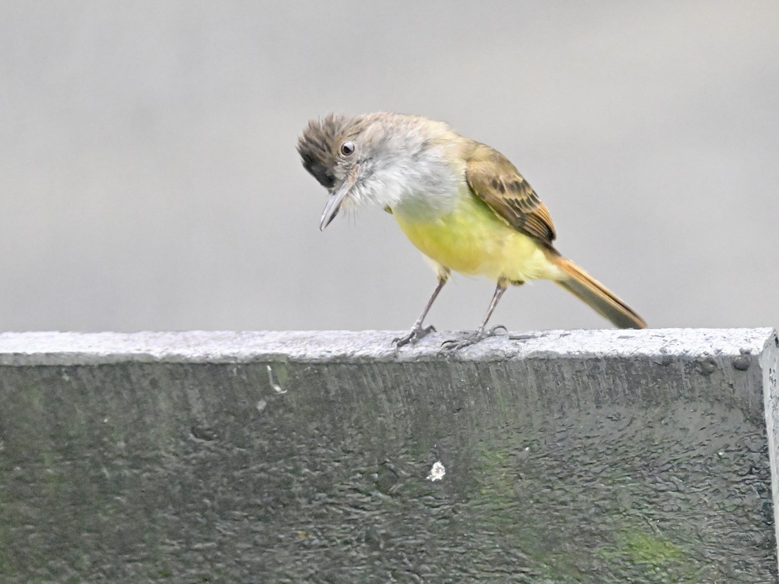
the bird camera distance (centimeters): 57.9
